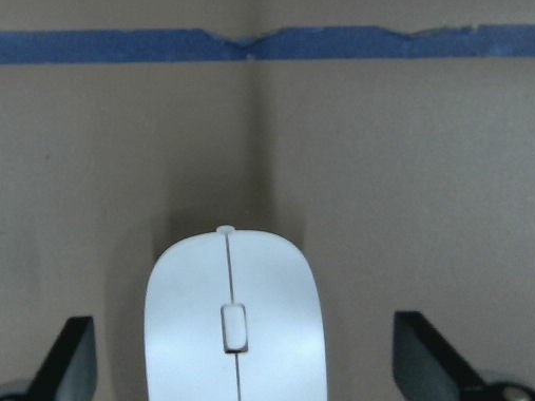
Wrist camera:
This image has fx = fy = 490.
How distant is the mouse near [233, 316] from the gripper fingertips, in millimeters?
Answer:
12 millimeters
